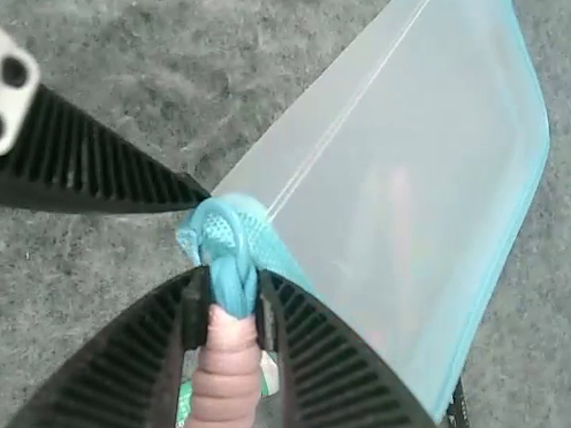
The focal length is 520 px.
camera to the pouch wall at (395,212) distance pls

25.1 centimetres

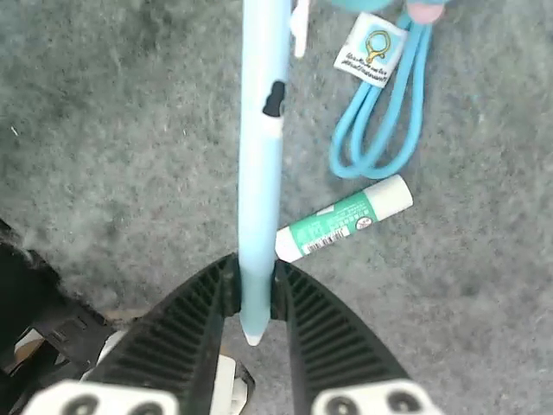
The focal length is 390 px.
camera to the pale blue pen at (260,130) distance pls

9.7 centimetres

